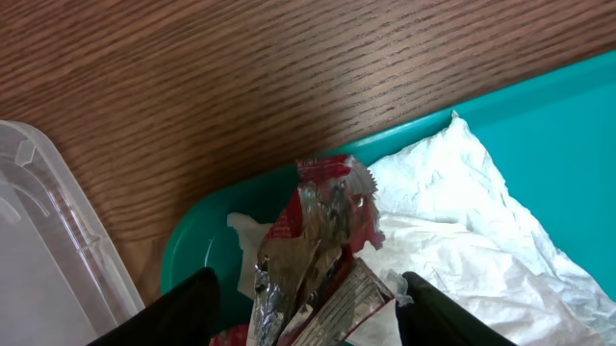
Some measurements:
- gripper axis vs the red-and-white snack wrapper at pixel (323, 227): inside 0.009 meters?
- No
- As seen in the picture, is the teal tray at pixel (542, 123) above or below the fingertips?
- The teal tray at pixel (542, 123) appears above the fingertips in the picture.
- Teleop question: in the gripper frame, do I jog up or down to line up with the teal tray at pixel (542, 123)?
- Go up.
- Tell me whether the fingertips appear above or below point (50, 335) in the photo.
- In the photo, the fingertips are above point (50, 335).
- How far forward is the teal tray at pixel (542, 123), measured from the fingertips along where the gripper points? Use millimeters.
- That'd be 61 millimeters.
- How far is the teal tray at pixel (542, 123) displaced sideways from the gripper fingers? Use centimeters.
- About 10.3 centimeters right.
